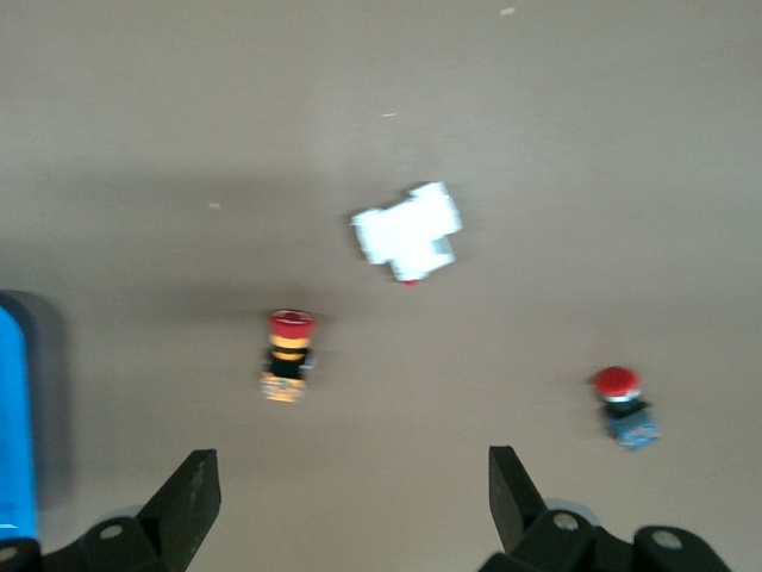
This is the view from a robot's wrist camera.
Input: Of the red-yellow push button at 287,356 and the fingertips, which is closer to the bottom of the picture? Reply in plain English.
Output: The fingertips are nearer the bottom of the picture than the red-yellow push button at 287,356.
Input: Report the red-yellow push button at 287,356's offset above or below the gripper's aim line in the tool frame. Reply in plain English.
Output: In the tool frame, the vertical correction needed to align with the red-yellow push button at 287,356 is 2.8 cm down.
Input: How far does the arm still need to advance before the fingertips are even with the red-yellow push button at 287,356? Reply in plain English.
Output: It's 23.8 cm.
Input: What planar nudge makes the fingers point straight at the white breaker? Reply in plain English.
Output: 3.4 cm to the right and 7.9 cm up, roughly.
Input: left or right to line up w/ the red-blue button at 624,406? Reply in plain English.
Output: My answer: right.
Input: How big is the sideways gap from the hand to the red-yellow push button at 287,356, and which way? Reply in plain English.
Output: Probably 7.1 cm to the left.
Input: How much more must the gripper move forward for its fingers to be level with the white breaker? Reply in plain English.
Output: 22.4 cm ahead.
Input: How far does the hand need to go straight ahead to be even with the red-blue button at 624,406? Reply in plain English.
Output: 26.8 cm from the fingertips.
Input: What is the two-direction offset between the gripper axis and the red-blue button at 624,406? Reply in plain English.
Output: To center the red-blue button at 624,406 on the tool axis, the gripper moves 24.6 cm to the right and 8.7 cm down.
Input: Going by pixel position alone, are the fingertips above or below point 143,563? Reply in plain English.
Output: In the camera image, the fingertips are above point 143,563.
